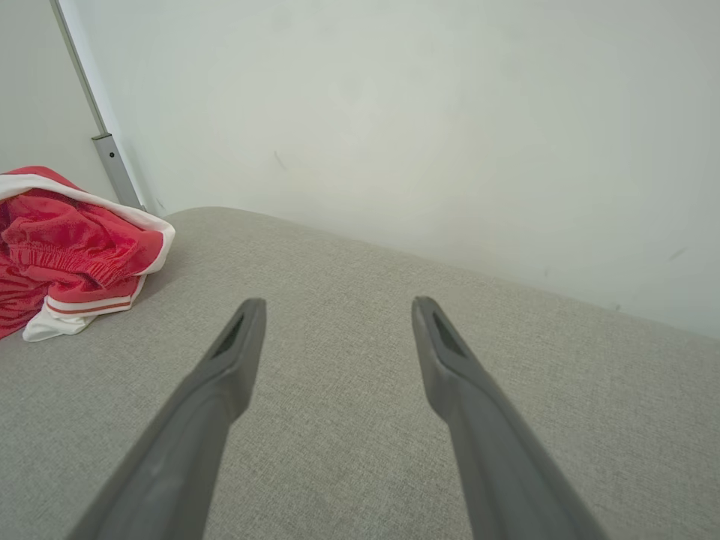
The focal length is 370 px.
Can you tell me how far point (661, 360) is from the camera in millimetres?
260

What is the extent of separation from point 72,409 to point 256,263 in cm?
18.9

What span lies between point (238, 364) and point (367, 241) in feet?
1.706

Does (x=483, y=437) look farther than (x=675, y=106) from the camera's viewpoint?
No

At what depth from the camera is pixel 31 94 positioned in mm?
673

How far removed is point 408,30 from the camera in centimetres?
41.1

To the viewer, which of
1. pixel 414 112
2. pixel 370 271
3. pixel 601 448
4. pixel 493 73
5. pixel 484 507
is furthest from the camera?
pixel 414 112

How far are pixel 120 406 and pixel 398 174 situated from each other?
41.1 centimetres

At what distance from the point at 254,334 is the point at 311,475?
14.0 cm

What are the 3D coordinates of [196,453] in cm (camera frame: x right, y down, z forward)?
(-2.9, 3.2, 6.3)

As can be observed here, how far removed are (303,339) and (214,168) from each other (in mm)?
563

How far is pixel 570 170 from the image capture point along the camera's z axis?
0.397 m

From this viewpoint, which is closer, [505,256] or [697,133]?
[697,133]

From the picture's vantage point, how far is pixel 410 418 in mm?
220

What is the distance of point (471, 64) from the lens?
39.6cm

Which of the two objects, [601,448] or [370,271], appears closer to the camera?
[601,448]

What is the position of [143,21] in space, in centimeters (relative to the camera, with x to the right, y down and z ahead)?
(-38.3, -44.1, 61.7)

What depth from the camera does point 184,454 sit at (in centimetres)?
6.2

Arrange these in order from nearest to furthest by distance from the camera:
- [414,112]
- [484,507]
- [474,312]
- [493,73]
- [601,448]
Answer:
[484,507] → [601,448] → [474,312] → [493,73] → [414,112]

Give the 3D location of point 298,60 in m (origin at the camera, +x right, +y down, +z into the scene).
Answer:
(-0.087, -0.292, 0.502)

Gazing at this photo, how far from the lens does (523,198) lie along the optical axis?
1.435 ft

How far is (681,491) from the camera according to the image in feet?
0.596

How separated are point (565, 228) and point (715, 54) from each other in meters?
0.198
